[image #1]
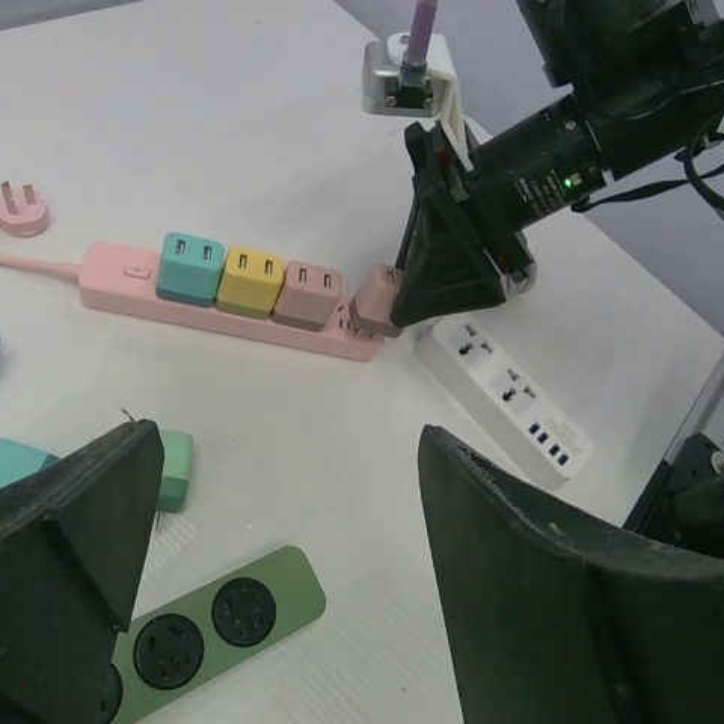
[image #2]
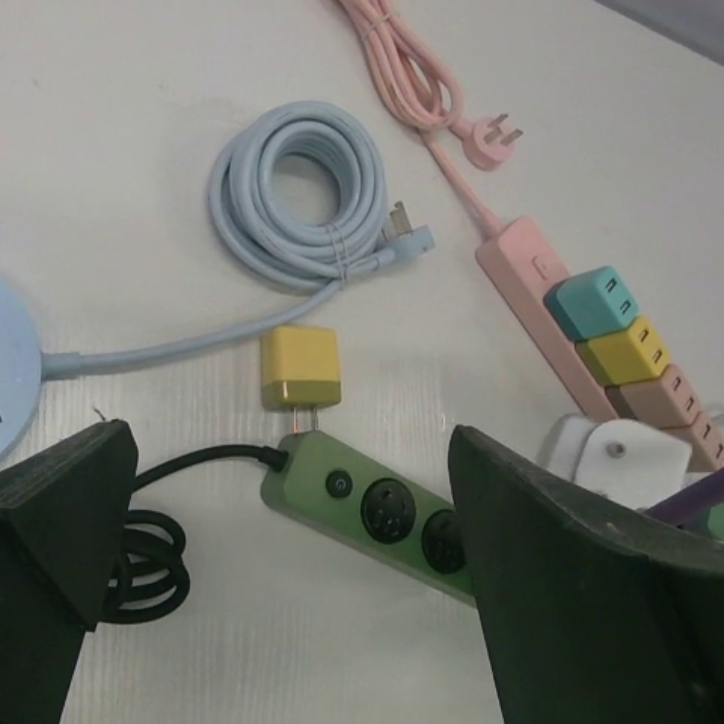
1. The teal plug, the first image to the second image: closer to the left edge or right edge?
right edge
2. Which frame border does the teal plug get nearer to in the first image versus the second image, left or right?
left
